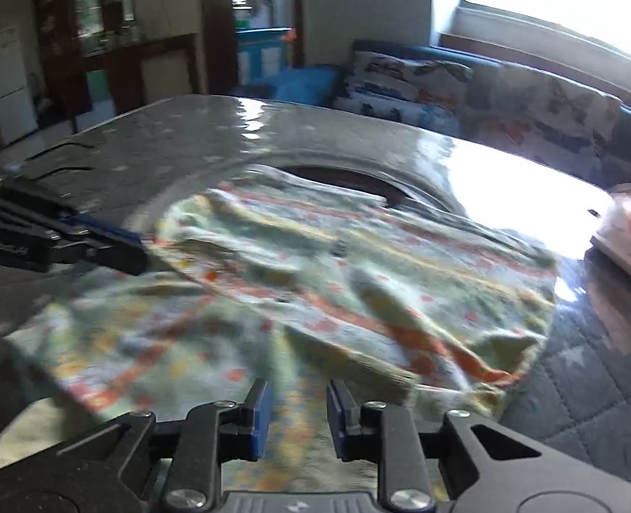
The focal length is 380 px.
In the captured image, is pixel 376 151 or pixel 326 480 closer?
pixel 326 480

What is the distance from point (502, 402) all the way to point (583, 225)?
306 mm

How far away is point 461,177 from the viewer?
1.424 feet

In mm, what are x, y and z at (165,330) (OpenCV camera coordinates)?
(-88, 42, 208)

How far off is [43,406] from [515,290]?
317mm

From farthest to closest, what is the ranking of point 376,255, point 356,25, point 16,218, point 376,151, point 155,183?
point 356,25 → point 376,151 → point 155,183 → point 376,255 → point 16,218

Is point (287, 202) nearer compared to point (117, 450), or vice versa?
point (117, 450)

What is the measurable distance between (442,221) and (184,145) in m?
0.38

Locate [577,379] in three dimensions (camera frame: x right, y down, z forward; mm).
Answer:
(173, 75, 198)

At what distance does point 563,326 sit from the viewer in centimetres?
23.6

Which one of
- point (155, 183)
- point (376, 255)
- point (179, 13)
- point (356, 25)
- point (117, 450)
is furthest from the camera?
point (179, 13)

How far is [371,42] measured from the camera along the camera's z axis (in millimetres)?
1819

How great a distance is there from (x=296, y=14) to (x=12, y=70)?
3441mm

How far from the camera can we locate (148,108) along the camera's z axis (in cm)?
74.7

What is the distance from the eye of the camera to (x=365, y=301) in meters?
0.26

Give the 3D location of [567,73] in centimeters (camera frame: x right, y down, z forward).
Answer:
(140.9, -106.5, 162.1)

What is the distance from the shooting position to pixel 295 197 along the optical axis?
381 millimetres

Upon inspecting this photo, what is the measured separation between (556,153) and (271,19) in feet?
11.63

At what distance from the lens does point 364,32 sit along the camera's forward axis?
1878mm

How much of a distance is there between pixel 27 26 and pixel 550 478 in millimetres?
5420

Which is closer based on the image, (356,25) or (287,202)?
(287,202)

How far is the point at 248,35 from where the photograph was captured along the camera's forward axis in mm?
2973

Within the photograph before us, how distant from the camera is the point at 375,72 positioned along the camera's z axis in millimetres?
1746
